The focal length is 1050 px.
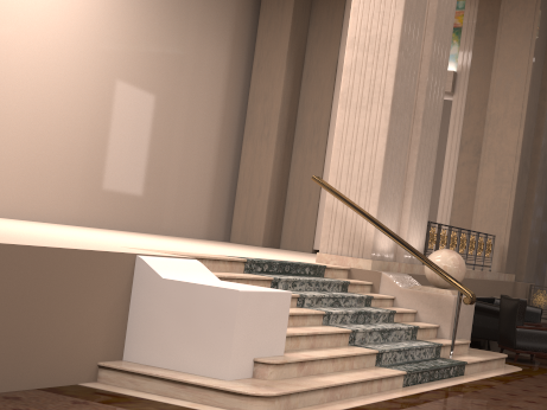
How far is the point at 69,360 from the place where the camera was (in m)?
7.55

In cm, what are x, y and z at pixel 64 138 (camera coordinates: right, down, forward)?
(-307, -98, 1617)

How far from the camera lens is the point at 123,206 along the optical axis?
17.6 meters

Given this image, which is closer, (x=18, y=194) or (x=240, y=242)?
(x=18, y=194)

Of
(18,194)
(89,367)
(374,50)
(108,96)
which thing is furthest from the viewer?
(108,96)

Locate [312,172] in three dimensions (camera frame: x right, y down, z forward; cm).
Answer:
(76, -62, 2018)

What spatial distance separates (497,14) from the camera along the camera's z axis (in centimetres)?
1867

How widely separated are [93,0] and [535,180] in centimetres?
791

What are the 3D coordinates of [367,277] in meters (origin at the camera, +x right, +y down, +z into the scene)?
(1.12, 0.87, 12.42)

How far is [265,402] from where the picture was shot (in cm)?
726

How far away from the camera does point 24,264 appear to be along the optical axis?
707 centimetres

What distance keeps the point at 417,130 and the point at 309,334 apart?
16.8 feet

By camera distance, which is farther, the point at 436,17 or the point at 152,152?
the point at 152,152

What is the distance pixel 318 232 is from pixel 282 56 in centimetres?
339

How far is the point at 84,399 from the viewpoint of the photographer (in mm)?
7062

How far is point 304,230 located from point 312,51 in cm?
346

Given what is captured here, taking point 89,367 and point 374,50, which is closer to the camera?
point 89,367

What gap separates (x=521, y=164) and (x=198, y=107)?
5838 millimetres

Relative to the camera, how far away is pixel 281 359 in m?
8.05

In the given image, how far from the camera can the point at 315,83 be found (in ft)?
66.7

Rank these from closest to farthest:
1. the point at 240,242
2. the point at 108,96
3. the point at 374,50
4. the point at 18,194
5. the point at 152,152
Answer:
the point at 374,50 < the point at 18,194 < the point at 108,96 < the point at 152,152 < the point at 240,242

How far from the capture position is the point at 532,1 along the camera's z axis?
17.7 m

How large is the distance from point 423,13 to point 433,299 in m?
3.65
